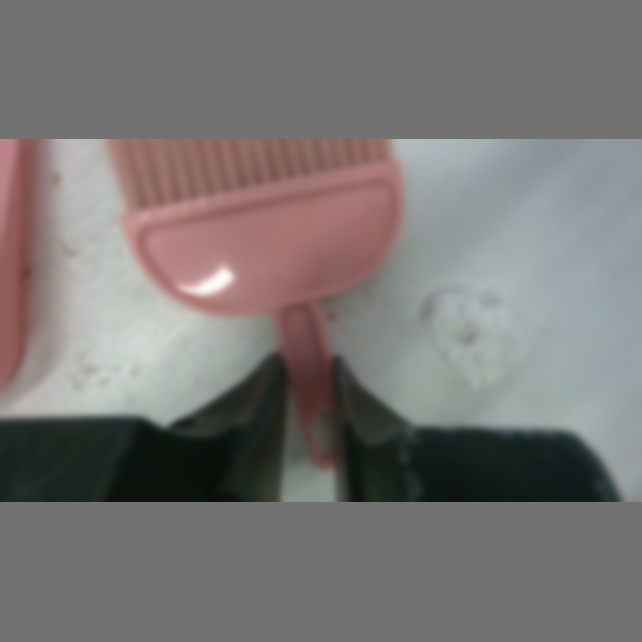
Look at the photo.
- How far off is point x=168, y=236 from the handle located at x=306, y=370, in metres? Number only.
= 0.082
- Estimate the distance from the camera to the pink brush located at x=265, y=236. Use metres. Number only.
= 0.140
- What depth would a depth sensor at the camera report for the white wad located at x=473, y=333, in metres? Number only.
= 0.162
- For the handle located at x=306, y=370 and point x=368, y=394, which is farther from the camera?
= handle located at x=306, y=370
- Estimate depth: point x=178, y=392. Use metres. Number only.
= 0.148
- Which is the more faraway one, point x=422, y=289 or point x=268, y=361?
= point x=422, y=289
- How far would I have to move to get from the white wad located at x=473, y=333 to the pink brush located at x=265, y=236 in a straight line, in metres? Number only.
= 0.110
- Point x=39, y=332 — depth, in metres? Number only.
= 0.139
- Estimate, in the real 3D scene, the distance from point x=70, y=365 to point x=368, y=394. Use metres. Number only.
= 0.131
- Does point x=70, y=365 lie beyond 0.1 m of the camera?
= yep
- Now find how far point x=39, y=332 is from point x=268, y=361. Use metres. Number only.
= 0.100
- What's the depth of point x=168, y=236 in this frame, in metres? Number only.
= 0.135
